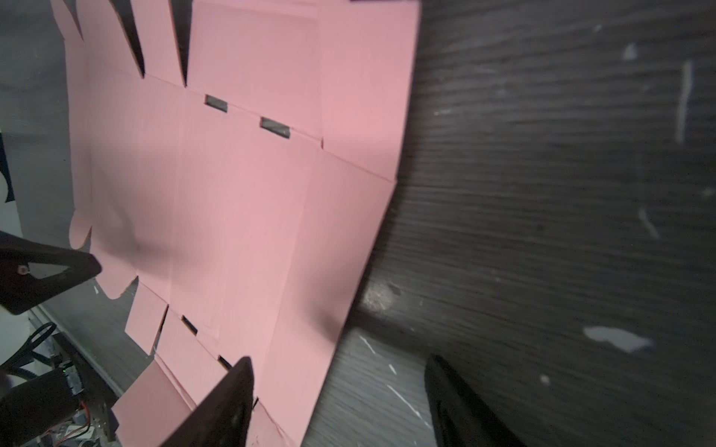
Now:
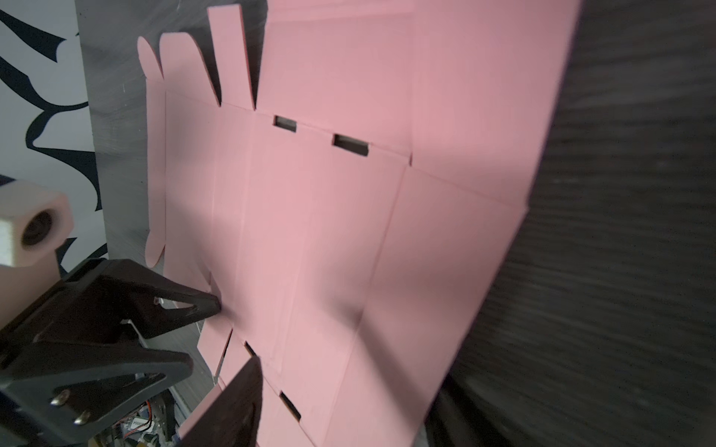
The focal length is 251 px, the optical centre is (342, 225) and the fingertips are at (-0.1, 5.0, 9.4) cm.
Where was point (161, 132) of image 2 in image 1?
[84, 100]
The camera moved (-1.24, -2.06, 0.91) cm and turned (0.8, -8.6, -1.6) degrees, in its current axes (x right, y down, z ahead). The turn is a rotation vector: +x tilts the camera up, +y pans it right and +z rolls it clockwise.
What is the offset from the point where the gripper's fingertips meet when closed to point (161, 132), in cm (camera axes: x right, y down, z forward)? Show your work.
In image 1: (84, 100)
Lens distortion: small
Without the rotation = (84, 100) rotated by (-0.8, 8.6, 1.6) degrees = (156, 114)
Disparity in y = 114 - 132 = -18 px
Pixels from centre = 114 - 225 = -111 px
Depth = (focal length * move down - pixels from centre * move ahead) / disparity = (251 * (-2.06) - (-111) * 0.91) / (-18) = (-517.06 - (-101.01)) / (-18) = -416.05 / (-18) = 23.1 cm
Right of the camera ~ -16.6 cm
Down from the camera ~ -8.0 cm
From the fingertips = (right, down, depth) - fingertips = (-16.6, -8.0, 23.1) - (-0.1, 5.0, 9.4) = (-16.5, -13.0, 13.7) cm
Would the fingertips close on that exact spot? no
